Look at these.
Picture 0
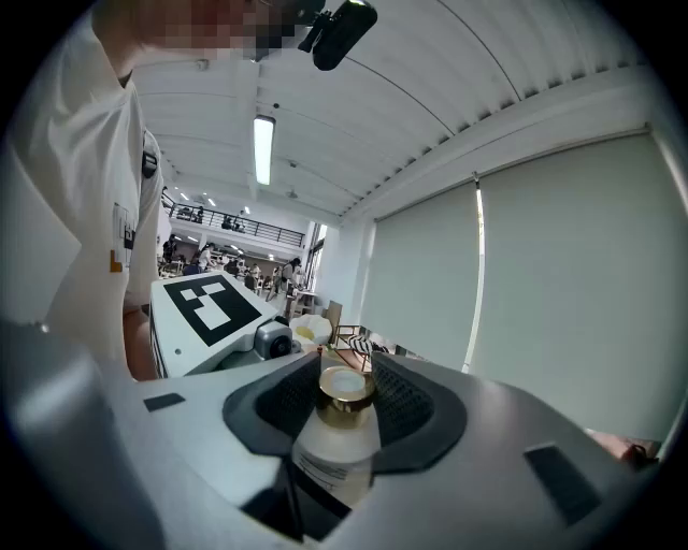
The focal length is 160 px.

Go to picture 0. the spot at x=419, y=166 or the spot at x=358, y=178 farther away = the spot at x=358, y=178
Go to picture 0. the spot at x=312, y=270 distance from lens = 495 cm
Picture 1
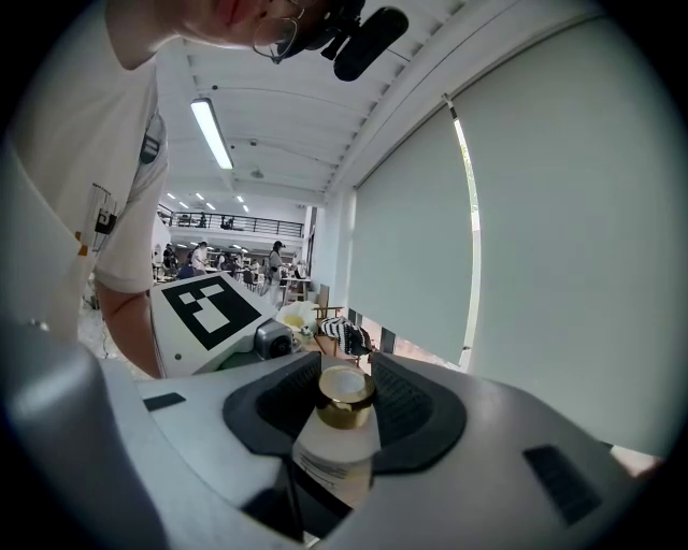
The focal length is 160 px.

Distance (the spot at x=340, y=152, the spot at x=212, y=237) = 492 cm
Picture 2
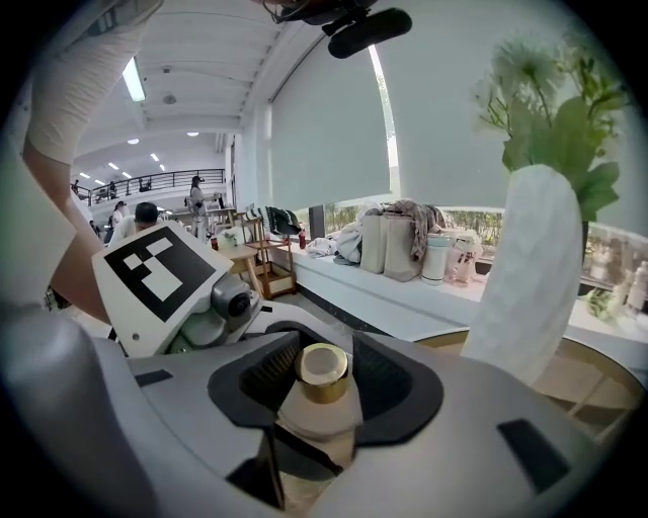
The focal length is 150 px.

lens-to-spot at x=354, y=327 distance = 85 cm
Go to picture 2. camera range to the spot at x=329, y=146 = 103 cm
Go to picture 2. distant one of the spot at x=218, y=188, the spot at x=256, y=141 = the spot at x=218, y=188
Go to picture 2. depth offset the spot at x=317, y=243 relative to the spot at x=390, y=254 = 56 cm
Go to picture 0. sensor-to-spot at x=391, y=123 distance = 133 cm
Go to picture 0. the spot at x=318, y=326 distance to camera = 319 cm
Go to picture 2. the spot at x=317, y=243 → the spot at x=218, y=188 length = 793 cm
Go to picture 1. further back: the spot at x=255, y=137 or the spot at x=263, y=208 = the spot at x=263, y=208
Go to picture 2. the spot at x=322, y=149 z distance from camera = 110 cm
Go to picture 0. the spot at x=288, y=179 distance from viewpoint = 268 cm
